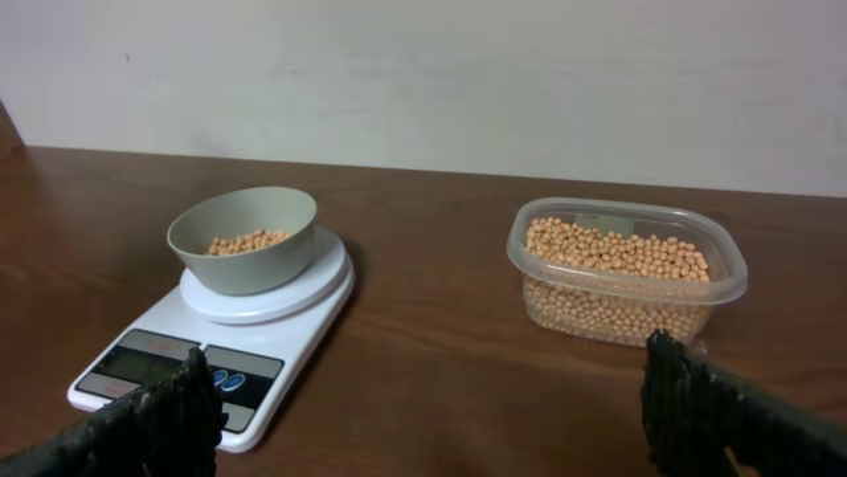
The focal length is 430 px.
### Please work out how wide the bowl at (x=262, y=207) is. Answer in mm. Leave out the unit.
99

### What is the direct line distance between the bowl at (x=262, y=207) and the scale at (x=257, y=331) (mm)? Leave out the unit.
132

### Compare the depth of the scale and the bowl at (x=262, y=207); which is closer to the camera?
scale

